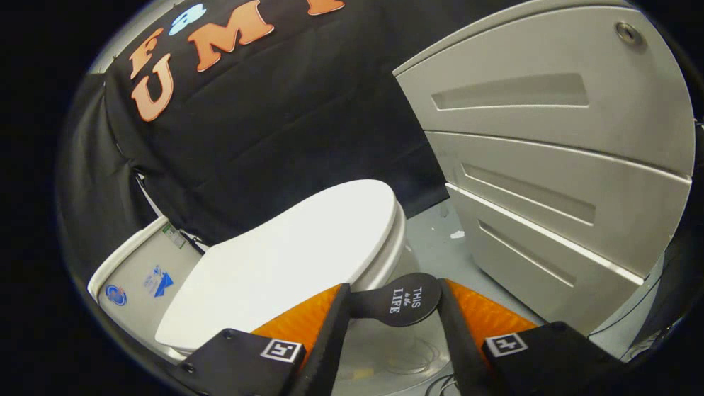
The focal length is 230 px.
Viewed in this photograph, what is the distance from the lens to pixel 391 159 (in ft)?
3.771

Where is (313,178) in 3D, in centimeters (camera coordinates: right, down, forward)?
(-19.7, -11.3, 115.6)

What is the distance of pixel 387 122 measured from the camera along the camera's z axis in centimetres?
102.1

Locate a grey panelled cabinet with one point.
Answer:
(555, 144)

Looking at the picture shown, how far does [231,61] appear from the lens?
73.5cm

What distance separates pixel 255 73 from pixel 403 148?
2.708 ft

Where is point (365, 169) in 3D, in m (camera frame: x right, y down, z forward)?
(0.064, -0.164, 1.168)

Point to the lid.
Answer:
[293, 257]

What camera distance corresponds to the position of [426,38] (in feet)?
2.505

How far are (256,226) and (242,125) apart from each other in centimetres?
68.4

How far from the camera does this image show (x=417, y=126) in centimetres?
104.9

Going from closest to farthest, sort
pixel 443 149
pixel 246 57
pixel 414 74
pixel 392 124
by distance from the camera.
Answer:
1. pixel 414 74
2. pixel 443 149
3. pixel 246 57
4. pixel 392 124

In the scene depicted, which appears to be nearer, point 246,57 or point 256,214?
point 246,57

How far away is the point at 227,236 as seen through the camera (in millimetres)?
1317

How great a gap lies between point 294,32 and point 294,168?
28.94 inches

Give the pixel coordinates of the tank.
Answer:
[137,278]

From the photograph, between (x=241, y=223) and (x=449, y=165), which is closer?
(x=449, y=165)

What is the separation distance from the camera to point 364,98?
940 mm

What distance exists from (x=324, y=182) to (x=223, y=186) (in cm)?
55.9

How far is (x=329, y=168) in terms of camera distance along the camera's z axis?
44.71 inches
